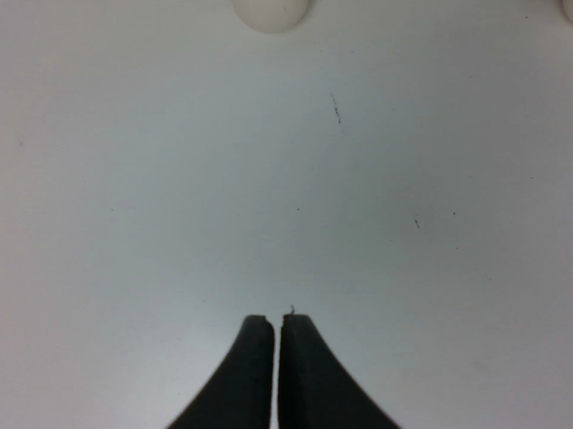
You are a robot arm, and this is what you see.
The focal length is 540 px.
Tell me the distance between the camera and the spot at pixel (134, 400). 26.9 centimeters
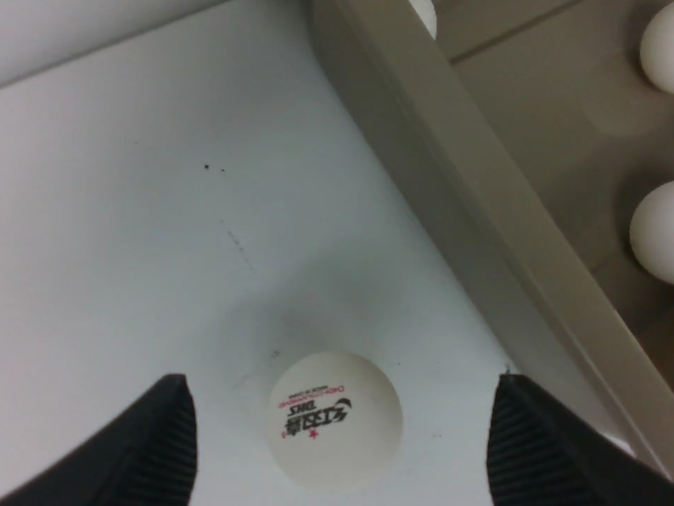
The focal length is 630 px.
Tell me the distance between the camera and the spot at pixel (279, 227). 22.3 centimeters
